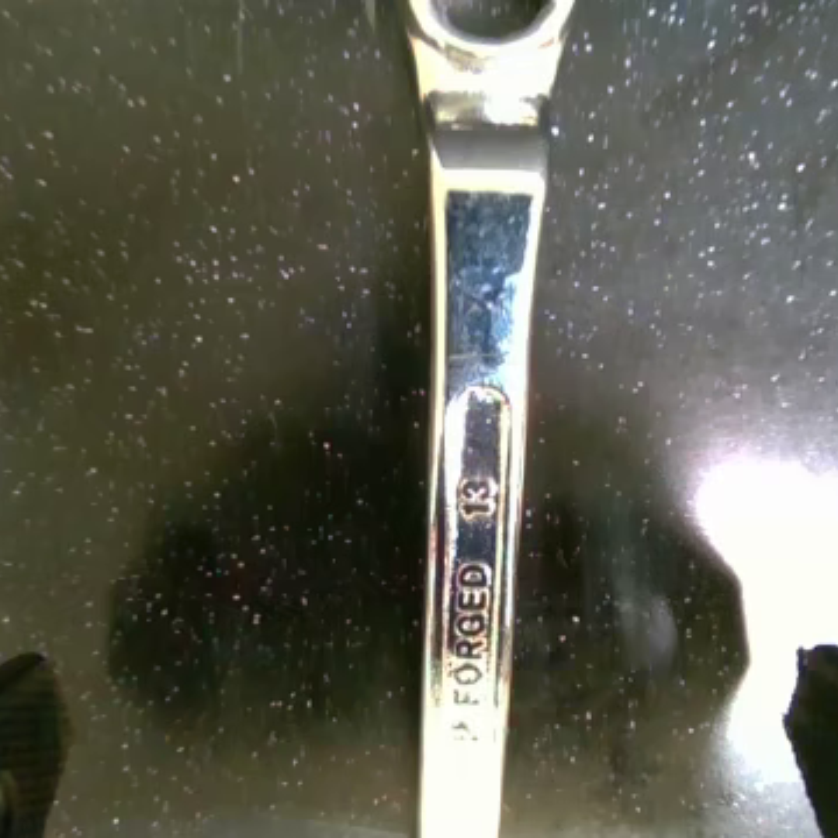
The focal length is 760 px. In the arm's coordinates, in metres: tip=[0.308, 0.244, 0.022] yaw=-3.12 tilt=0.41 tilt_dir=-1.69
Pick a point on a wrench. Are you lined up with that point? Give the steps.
Wrench: pixel (485, 80)
Spot straight below the gripper: (412, 682)
Error right in the picture ~ 0.009 m
Error up in the picture ~ 0.079 m
Picture right, in the arm's axes = (cos(yaw), sin(yaw)) = (cos(-3.12), sin(-3.12)) = (-1.000, -0.022)
Picture up, in the arm's axes = (-sin(yaw), cos(yaw)) = (0.022, -1.000)
Move = error right * picture right + error up * picture up = 0.009 * (-1.000, -0.022) + 0.079 * (0.022, -1.000) = (-0.007, -0.079) m
Target = tip + move = (0.308, 0.244) + (-0.007, -0.079) = (0.301, 0.165) m
Length of the move = sqrt((-0.007)**2 + (-0.079)**2) = 0.079 m
Lined up (within 0.02 m)? 0.079 >= 0.02, so no
